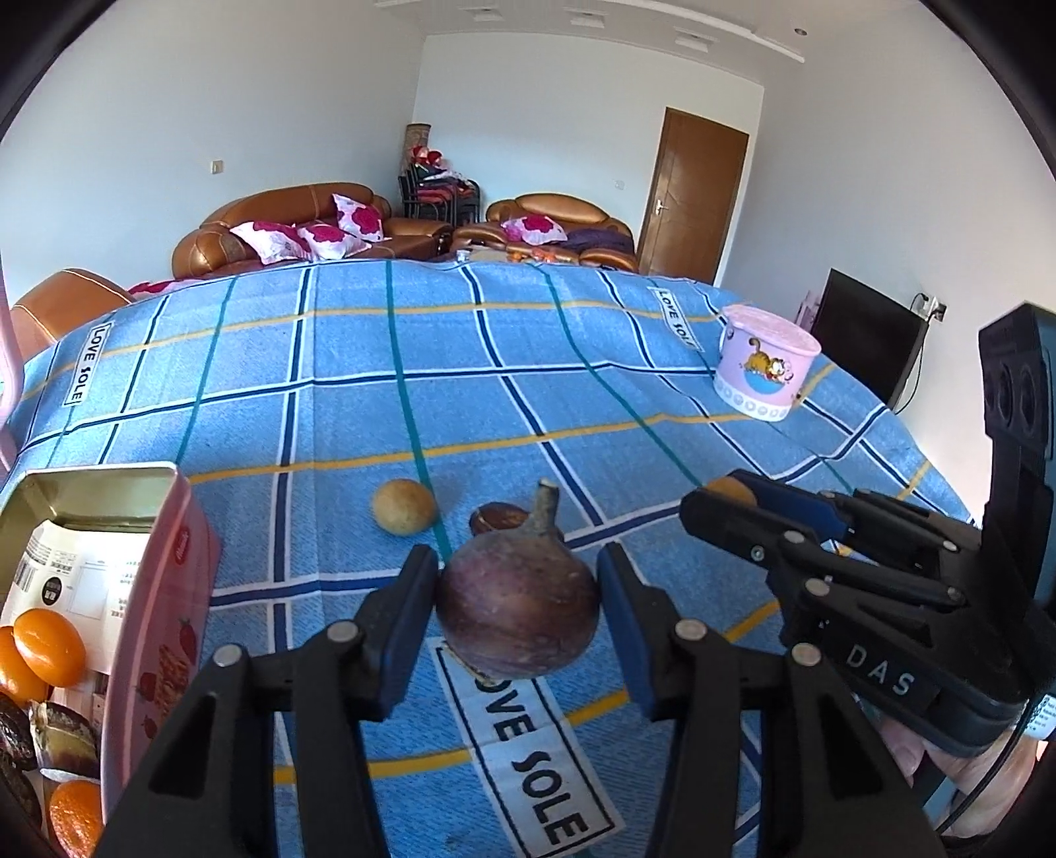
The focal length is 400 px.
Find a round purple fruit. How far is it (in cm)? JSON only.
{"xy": [519, 614], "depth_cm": 9.6}
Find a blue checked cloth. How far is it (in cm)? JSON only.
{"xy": [344, 422], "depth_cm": 23.3}
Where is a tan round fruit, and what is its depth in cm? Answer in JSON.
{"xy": [404, 506], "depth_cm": 17.0}
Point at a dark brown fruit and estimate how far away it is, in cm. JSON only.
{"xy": [499, 519], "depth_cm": 16.3}
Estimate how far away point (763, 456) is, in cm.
27.9
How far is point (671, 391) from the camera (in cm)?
32.7
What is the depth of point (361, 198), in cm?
258.2
